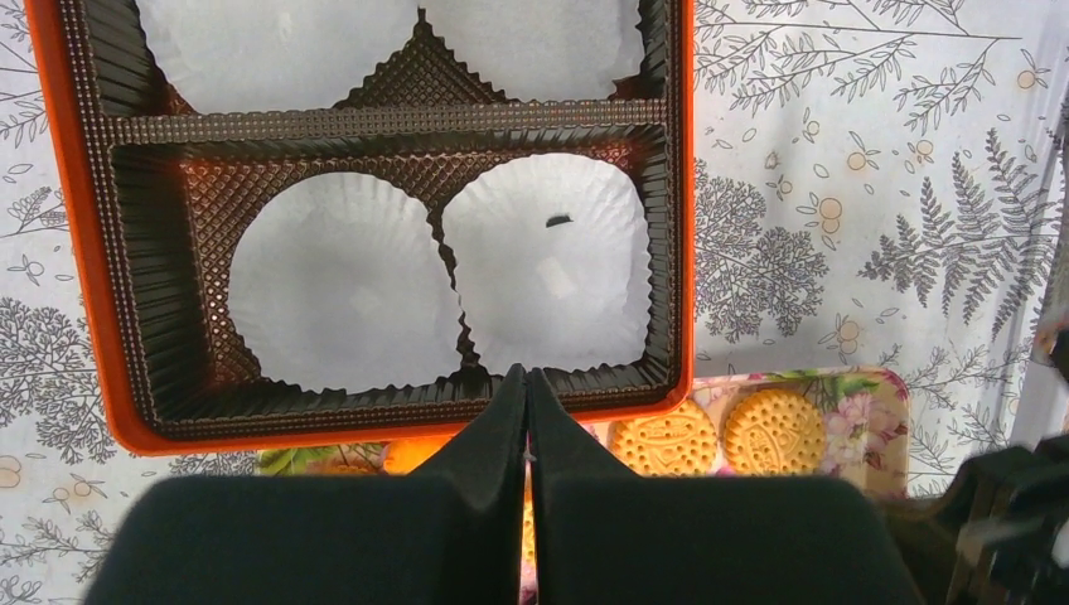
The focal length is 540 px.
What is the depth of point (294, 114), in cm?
18.4
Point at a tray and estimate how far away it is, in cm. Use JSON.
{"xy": [172, 173], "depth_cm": 20.8}
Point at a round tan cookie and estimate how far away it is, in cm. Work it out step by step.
Location: (773, 431)
Endpoints: (725, 432), (825, 432)
Size in the image = 825 − 725 = 100 px
Actual size ≈ 4.8 cm
Depth = focal length × actual size ÷ size in the image = 540 × 4.8 ÷ 100 = 25.9 cm
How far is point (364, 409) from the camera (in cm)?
20.5
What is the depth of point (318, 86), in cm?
21.7
